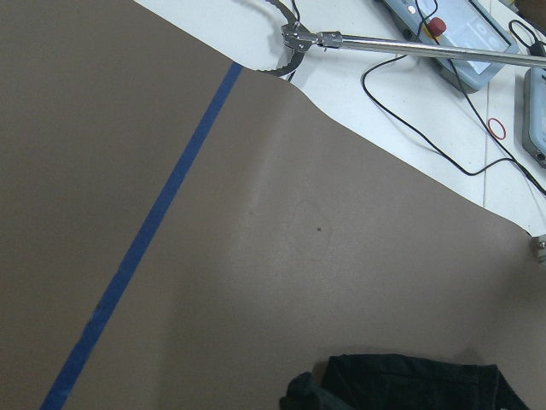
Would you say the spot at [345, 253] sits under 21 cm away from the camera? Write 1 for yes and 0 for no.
0

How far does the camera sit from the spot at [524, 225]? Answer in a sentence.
The spot at [524, 225] appears at a camera distance of 61.3 cm.

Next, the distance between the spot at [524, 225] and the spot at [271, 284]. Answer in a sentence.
Between the spot at [524, 225] and the spot at [271, 284], the distance is 50.4 cm.

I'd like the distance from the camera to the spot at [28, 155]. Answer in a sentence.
The camera's distance to the spot at [28, 155] comes out to 26.1 cm.

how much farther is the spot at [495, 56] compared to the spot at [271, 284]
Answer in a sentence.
The difference in camera distance, the spot at [495, 56] minus the spot at [271, 284], is 35.2 cm.

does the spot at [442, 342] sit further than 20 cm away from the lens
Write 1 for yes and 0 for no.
1

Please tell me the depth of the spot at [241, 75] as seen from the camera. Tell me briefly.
The camera depth at the spot at [241, 75] is 36.0 cm.

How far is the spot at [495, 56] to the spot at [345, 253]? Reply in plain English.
Straight-line distance, the spot at [495, 56] to the spot at [345, 253]: 52.1 cm.

